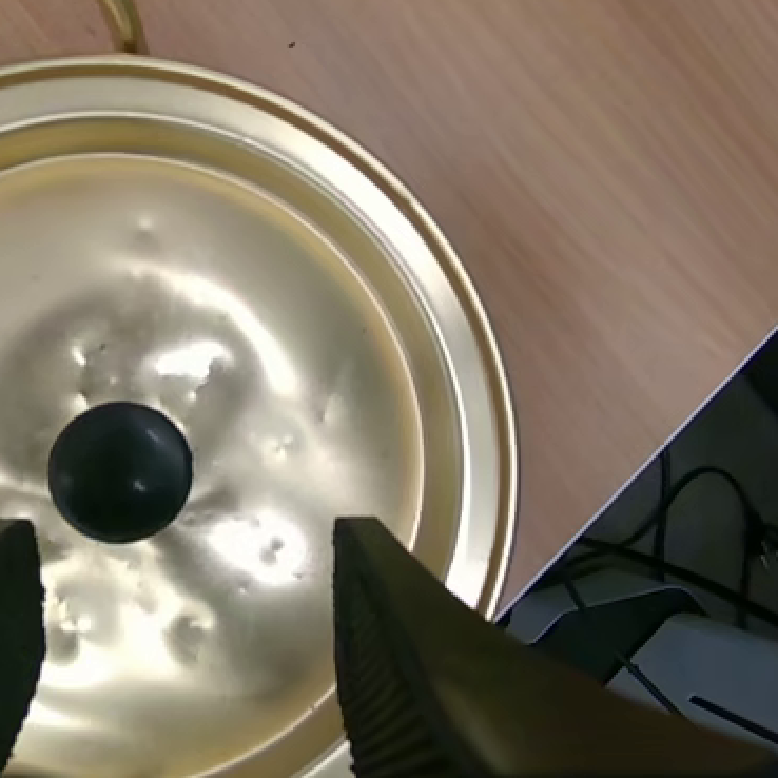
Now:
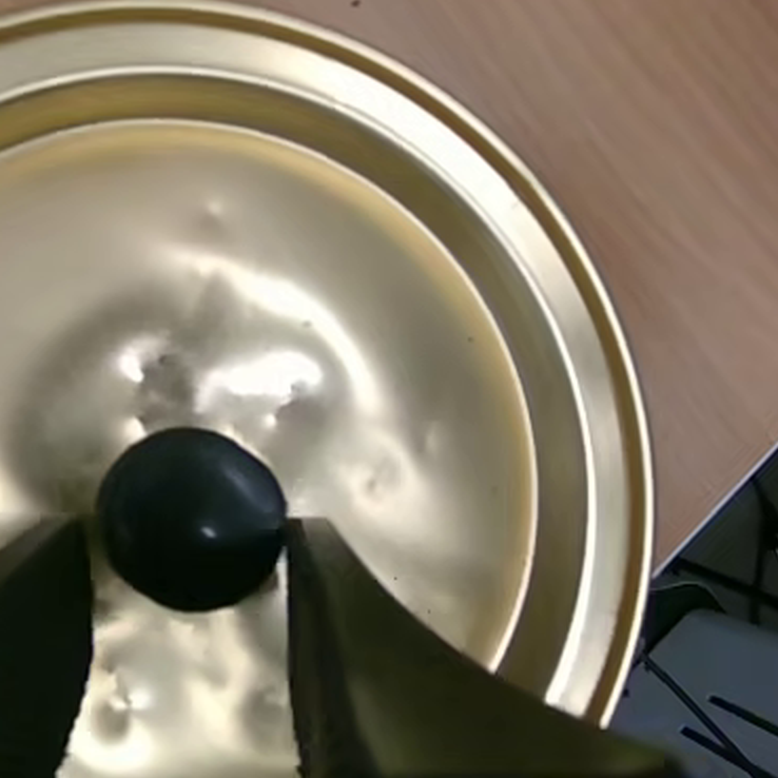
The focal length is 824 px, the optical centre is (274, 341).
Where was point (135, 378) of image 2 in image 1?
[81, 362]
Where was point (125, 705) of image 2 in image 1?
[73, 628]
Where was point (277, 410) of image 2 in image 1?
[197, 387]
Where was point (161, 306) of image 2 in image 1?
[102, 304]
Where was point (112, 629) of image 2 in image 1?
[61, 565]
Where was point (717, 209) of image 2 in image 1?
[619, 220]
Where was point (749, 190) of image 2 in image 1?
[648, 203]
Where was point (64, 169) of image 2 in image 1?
[22, 193]
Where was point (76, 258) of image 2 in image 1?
[33, 264]
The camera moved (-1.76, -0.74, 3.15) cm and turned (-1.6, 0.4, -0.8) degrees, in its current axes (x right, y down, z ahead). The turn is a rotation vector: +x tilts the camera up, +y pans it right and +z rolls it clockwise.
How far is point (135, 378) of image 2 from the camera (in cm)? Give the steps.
Match in image 1: (81, 362)
Lens distortion: small
Without the rotation = (81, 362) rotated by (1.6, -0.4, 0.8) degrees = (75, 336)
Disparity in x = 75 - 135 = -60 px
Pixels from centre = 75 - 274 = -199 px
Depth = (focal length × move right - pixels from centre × move ahead) / disparity = (824 × (-1.76) - (-199) × 3.15) / (-60) = (-1450.24 - (-626.85)) / (-60) = -823.39 / (-60) = 13.7 cm
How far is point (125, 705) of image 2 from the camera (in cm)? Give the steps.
Match in image 1: (73, 628)
Lens distortion: small
Without the rotation = (73, 628) rotated by (1.6, -0.4, 0.8) degrees = (65, 600)
Disparity in y = 600 - 705 = -105 px
Pixels from centre = 600 - 341 = 259 px
Depth = (focal length × move down - pixels from centre × move ahead) / disparity = (824 × (-0.74) - 259 × 3.15) / (-105) = (-609.76 - 815.85) / (-105) = -1425.61 / (-105) = 13.6 cm
